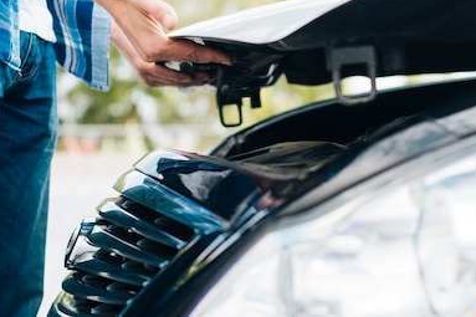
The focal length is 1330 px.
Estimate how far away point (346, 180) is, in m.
1.43
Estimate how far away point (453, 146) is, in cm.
139.7
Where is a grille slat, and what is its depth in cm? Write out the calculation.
Position in the image: (142, 225)
Endpoints: (100, 205), (187, 240)
Size in pixels = √((187 − 100)² + (240 − 205)²) = 94 px
Real size ≈ 11.3 cm
Distance from the camera = focal length × real size / size in pixels = 1330 × 11.3 / 94 = 159.9 cm
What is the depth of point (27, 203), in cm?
203.2
